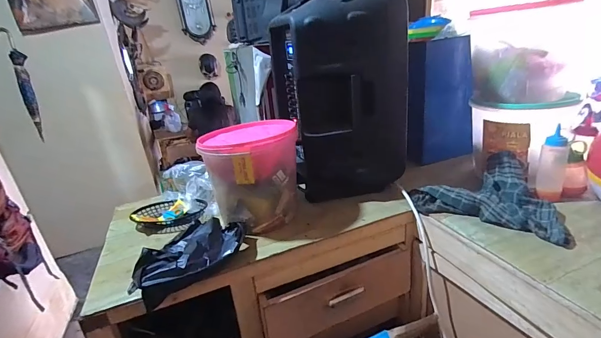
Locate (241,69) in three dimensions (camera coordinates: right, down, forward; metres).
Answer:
(-0.290, -0.488, 1.567)

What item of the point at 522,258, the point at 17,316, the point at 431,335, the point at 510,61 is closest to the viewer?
the point at 522,258

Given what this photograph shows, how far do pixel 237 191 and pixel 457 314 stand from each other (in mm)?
635

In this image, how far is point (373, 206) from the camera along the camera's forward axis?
0.898 meters

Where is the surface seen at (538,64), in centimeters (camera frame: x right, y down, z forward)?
(58.2, -25.6, 79.1)

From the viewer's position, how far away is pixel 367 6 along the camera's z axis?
774 millimetres

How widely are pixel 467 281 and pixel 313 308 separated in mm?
363

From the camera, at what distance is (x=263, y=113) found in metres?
1.404

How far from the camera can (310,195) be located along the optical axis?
0.976 m

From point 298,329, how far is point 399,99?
2.082 ft

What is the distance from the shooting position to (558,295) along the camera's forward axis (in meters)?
0.557

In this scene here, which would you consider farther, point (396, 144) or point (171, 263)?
point (396, 144)

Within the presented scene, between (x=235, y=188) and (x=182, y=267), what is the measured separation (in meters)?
0.233

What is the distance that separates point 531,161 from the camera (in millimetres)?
883

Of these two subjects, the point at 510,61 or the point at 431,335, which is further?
the point at 431,335

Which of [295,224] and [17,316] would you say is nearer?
[295,224]

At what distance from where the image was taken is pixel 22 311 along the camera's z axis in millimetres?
1612

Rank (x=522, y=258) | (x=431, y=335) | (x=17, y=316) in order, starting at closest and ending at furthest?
(x=522, y=258) → (x=431, y=335) → (x=17, y=316)

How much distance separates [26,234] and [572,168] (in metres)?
2.182

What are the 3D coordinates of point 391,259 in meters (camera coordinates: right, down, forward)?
(0.240, 0.240, 0.860)

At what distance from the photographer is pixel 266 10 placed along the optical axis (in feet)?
4.792

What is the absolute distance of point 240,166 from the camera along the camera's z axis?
753mm

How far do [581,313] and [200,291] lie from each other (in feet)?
2.283
